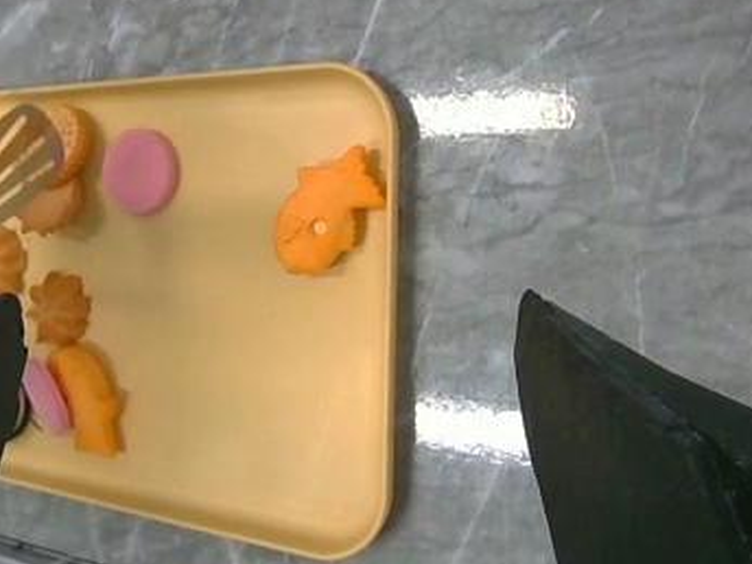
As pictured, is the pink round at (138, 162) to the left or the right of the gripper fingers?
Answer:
left
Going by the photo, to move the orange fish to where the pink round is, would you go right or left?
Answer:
left
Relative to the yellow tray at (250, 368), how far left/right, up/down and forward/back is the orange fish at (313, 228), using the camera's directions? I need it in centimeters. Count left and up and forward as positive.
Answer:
-3.0, 6.8, -3.3
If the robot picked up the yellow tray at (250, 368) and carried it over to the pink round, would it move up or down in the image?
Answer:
up
